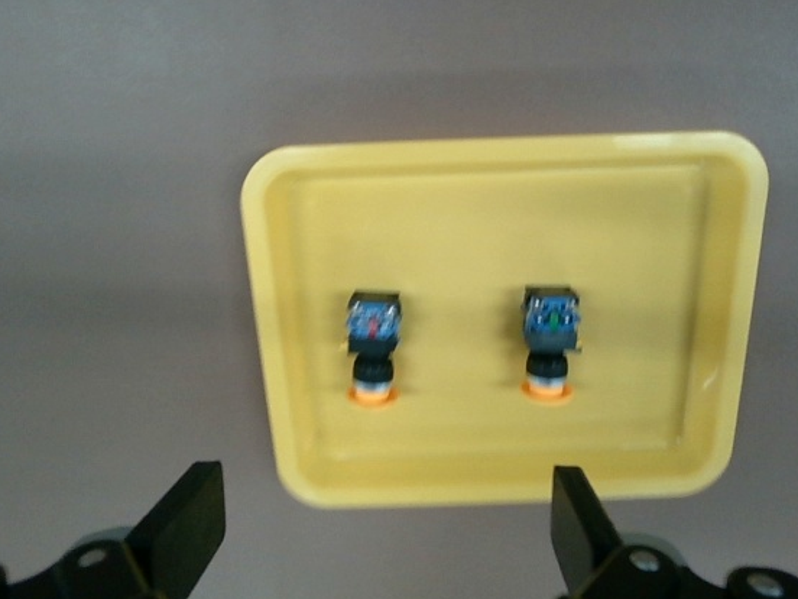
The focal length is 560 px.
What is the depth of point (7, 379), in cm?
41.6
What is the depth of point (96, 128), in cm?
36.5
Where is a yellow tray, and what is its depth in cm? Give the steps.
Position in the image: (646, 222)
Endpoints: (258, 328), (749, 311)
Span in pixels = sqrt((749 - 258)^2 + (328 - 311)^2) = 491 px
Physical span ≈ 33.1 cm
Distance from the camera = focal length * physical span / span in pixels = 560 * 33.1 / 491 = 37.8 cm
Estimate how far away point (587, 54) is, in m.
0.353
